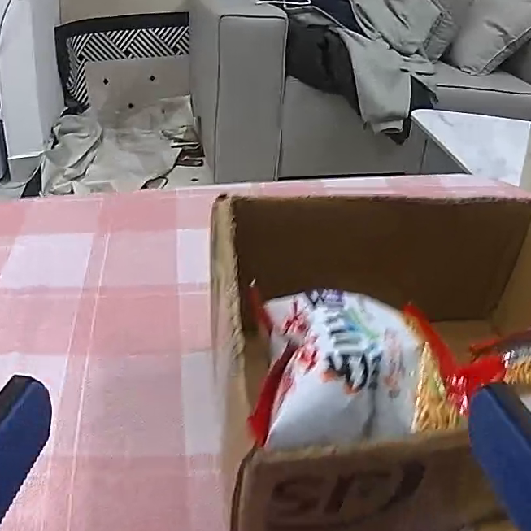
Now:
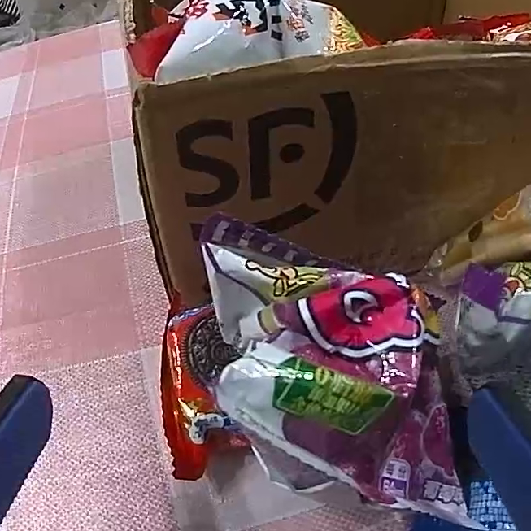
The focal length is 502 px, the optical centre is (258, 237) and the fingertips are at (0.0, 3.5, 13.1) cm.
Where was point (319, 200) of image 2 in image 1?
[376, 512]
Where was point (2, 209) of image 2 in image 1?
[71, 402]
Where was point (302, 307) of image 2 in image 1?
out of view
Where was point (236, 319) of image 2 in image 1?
out of view
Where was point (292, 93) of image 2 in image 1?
[378, 462]
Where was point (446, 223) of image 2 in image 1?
[475, 515]
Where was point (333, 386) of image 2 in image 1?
out of view
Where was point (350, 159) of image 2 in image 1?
[409, 492]
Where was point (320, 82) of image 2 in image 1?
[402, 457]
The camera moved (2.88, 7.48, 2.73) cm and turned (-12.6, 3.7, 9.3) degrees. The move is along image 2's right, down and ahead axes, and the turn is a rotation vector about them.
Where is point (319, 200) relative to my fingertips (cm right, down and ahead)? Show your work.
Same point in image 1: (376, 512)
Lens distortion: too large to triangulate
Estimated depth ≈ 17.2 cm
Right of the camera = (x - centre x) * depth / focal length = (319 - 258) * 17.2 / 502 = 2.1 cm
Down from the camera = (y - centre y) * depth / focal length = (200 - 237) * 17.2 / 502 = -1.3 cm
From the fingertips = (right, down, depth) - fingertips = (2.1, -1.3, 17.2) - (0.0, 3.5, 13.1) = (2.1, -4.8, 4.1) cm
Between the fingers? no
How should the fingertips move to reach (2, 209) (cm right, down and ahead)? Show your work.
Same point in image 1: (71, 402)
Lens distortion: too large to triangulate
Estimated depth ≈ 26.3 cm
Right of the camera ≈ -14.8 cm
Down from the camera ≈ -1.6 cm
From the fingertips = (right, down, depth) - fingertips = (-14.8, -1.6, 26.3) - (0.0, 3.5, 13.1) = (-14.8, -5.1, 13.2) cm
Between the fingers? no
